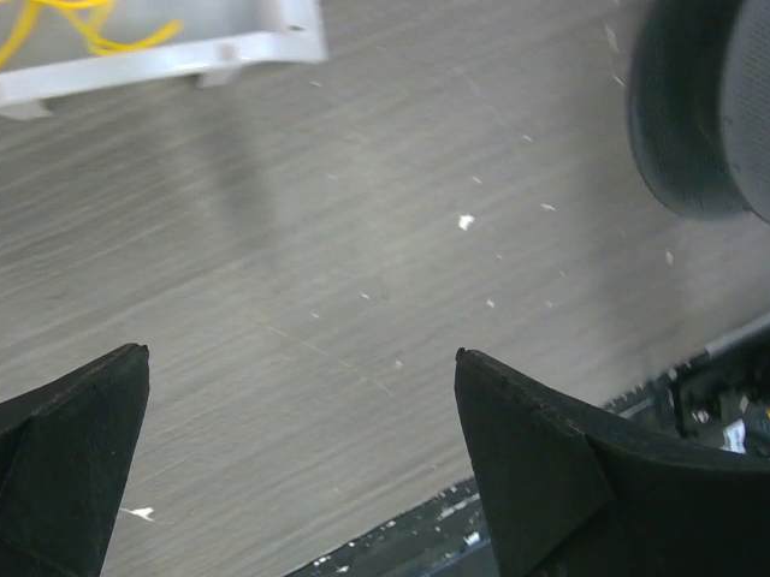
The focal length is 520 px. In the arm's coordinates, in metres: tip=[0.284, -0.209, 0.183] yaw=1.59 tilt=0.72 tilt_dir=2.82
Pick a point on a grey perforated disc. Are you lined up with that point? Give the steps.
Grey perforated disc: pixel (768, 84)
Going straight down, the gripper lands at: (224, 268)
Offset right in the image: about 0.307 m
Offset up in the image: about 0.105 m
Image right, in the arm's axes = (cos(yaw), sin(yaw)) = (cos(1.59), sin(1.59)) = (-0.019, 1.000)
Image up, in the arm's axes = (-sin(yaw), cos(yaw)) = (-1.000, -0.019)
Move = offset right * image right + offset up * image up = 0.307 * (-0.019, 1.000) + 0.105 * (-1.000, -0.019) = (-0.111, 0.305) m
Target = tip + move = (0.284, -0.209) + (-0.111, 0.305) = (0.173, 0.096) m
Distance to move = sqrt((-0.111)^2 + 0.305^2) = 0.325 m
Lined up (within 0.02 m)? 0.325 >= 0.02, so no
